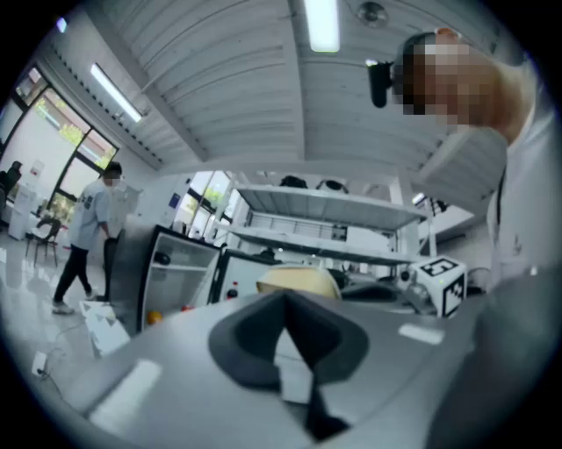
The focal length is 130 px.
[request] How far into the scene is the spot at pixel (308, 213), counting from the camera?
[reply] 149.9 centimetres.
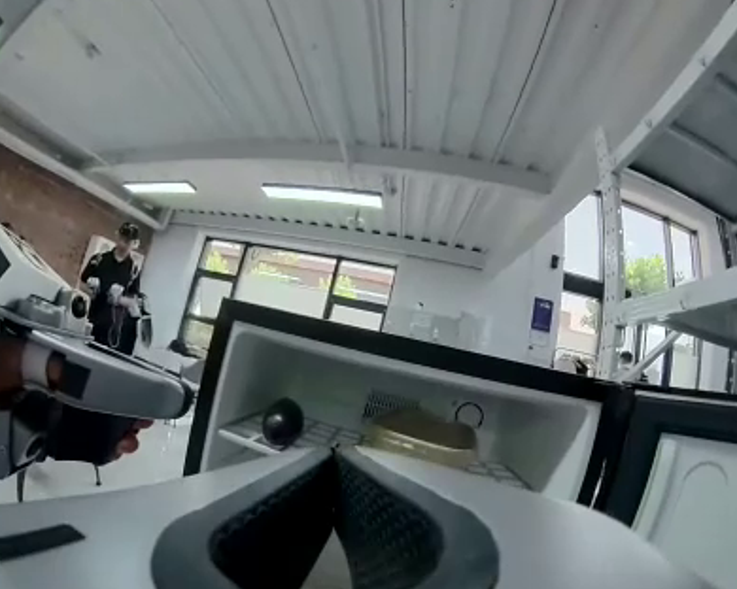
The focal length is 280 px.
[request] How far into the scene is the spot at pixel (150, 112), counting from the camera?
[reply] 201.9 centimetres.
